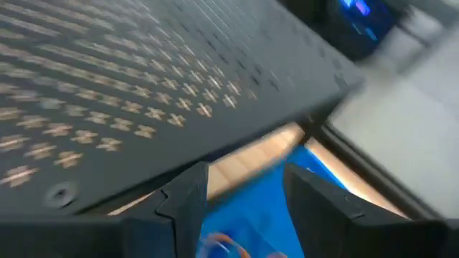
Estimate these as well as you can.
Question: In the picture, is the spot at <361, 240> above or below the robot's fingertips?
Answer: below

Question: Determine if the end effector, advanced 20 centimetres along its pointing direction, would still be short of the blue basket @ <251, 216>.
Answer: nope

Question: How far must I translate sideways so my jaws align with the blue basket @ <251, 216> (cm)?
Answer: right by 1.3 centimetres

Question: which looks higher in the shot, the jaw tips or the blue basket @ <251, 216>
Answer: the jaw tips

